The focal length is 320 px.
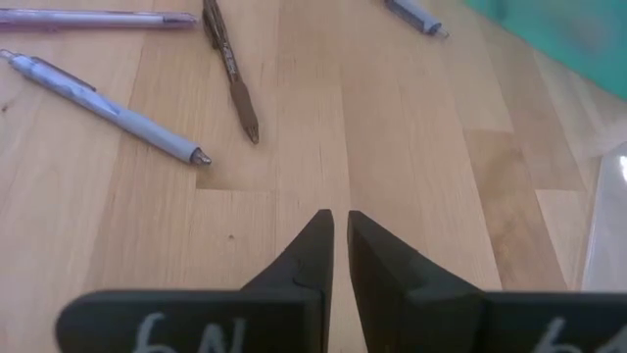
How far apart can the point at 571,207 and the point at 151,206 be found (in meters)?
0.285

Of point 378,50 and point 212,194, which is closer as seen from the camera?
point 212,194

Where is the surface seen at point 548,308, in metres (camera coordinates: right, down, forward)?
(0.026, 0.015, 0.035)

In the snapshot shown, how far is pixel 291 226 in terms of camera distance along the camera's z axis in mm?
188

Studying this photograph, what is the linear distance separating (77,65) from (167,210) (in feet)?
0.392

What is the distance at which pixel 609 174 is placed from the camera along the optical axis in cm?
24.9

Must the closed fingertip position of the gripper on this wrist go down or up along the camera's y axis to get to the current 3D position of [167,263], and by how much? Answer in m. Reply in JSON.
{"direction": "down", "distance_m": 0.028}

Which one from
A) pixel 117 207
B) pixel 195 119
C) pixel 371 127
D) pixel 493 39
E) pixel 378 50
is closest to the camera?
pixel 117 207

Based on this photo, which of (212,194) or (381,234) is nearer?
(381,234)

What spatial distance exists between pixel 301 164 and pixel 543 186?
7.15 inches

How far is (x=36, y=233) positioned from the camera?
16.2cm

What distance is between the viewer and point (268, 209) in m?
0.190

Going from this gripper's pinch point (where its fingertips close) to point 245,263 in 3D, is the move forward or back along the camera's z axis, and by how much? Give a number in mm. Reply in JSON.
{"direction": "forward", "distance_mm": 66}

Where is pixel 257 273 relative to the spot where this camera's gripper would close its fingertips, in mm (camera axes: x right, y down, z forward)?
(-41, 35, 65)

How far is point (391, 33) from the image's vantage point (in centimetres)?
27.3

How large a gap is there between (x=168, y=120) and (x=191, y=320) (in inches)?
7.58

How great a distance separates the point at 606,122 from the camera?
0.277 metres

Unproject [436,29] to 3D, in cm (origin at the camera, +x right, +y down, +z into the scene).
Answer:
(10.9, -12.9, 28.0)

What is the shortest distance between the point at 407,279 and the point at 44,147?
0.695 ft

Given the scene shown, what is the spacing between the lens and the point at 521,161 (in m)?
0.241

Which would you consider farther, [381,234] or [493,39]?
[493,39]

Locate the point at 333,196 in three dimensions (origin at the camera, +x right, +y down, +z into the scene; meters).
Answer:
(0.013, 0.013, 0.201)

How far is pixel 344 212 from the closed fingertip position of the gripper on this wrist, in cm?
8.9

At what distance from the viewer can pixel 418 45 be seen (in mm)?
274

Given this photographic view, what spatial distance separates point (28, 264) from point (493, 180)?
0.283m

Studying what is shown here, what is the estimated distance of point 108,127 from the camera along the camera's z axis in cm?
19.2

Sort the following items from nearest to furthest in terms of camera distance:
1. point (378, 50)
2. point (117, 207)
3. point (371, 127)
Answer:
point (117, 207), point (371, 127), point (378, 50)
